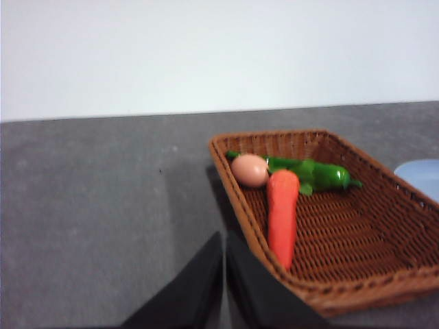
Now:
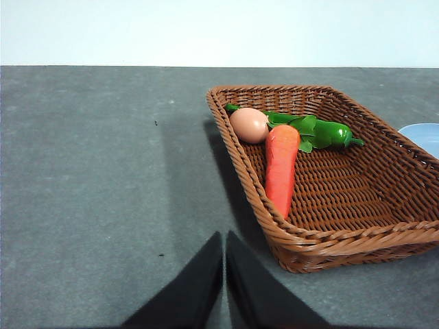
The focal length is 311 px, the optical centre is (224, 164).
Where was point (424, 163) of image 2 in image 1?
[422, 205]
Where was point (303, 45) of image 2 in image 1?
[298, 88]
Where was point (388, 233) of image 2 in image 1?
[389, 282]
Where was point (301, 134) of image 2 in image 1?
[300, 178]
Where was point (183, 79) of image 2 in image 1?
[185, 126]
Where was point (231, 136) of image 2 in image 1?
[232, 186]
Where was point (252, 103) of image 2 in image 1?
[252, 149]
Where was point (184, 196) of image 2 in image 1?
[189, 245]
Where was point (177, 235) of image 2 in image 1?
hidden
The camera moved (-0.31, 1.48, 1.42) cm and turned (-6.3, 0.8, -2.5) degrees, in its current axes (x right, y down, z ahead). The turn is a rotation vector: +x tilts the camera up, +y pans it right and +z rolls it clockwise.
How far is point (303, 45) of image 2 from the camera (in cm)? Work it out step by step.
In image 1: (298, 88)
Lens distortion: small
With the camera's turn undone = (298, 88) rotated by (6.3, -0.8, 2.5) degrees = (300, 54)
Parallax in y = 54 − 45 = 9 px, too small to triangulate
Estimated depth ≈ 74.0 cm
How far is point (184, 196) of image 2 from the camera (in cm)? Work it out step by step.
In image 1: (189, 245)
Lens distortion: small
With the camera's turn undone = (189, 245) rotated by (6.3, -0.8, 2.5) degrees = (183, 208)
Parallax in y = 208 − 196 = 12 px
Pixels from centre = 208 − 164 = 44 px
Depth = (focal length × move down − pixels from centre × move ahead) ÷ parallax = (311 × 1.48 − 44 × 1.42) ÷ 12 = (460.28 − 62.48) ÷ 12 = 397.8 ÷ 12 = 33.1 cm
